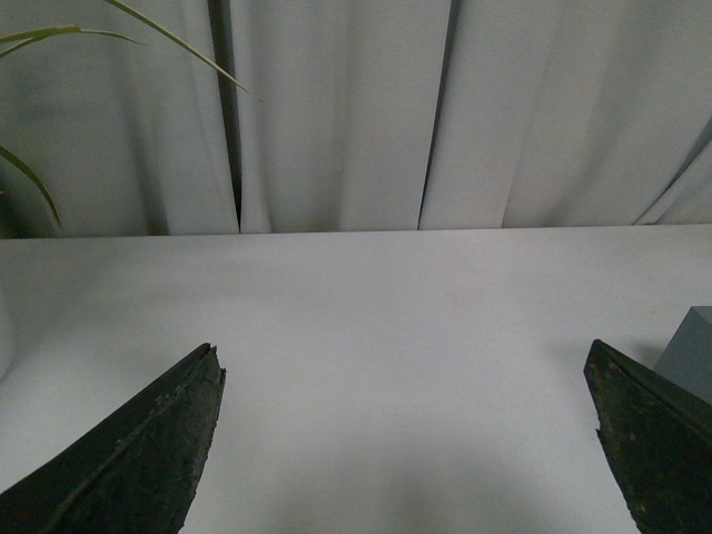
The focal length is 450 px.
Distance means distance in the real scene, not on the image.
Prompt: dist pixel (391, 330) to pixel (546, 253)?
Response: Approximately 0.234 m.

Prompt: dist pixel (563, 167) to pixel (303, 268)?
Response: Approximately 0.318 m.

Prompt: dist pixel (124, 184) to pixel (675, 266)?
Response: Approximately 0.612 m.

